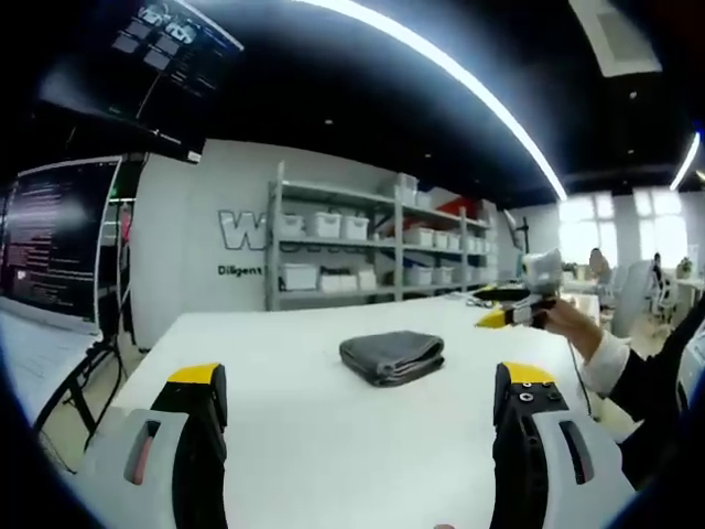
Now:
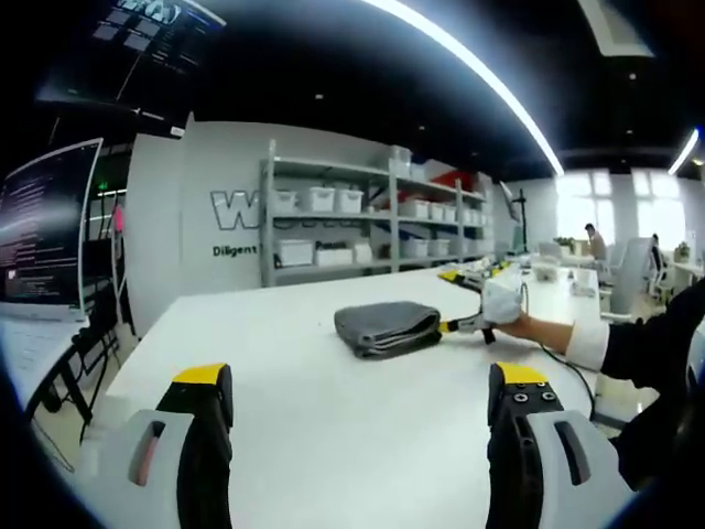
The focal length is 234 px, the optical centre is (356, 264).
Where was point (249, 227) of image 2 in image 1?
[255, 248]
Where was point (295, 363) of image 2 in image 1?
[303, 388]
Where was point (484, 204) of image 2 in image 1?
[488, 232]
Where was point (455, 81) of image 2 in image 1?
[461, 108]
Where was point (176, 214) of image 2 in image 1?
[183, 230]
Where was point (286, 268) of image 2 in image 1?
[291, 291]
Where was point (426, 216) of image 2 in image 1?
[431, 244]
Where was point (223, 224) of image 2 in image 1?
[229, 243]
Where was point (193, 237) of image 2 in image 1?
[199, 254]
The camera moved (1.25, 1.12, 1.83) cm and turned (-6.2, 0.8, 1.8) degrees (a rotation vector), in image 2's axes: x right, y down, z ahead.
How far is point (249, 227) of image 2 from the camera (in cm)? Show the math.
Same point in image 1: (255, 248)
Lens distortion: too large to triangulate
Depth by eye ~ 244.6 cm
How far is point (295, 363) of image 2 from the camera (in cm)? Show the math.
Same point in image 1: (303, 388)
Lens distortion: too large to triangulate
Depth by eye ~ 38.4 cm
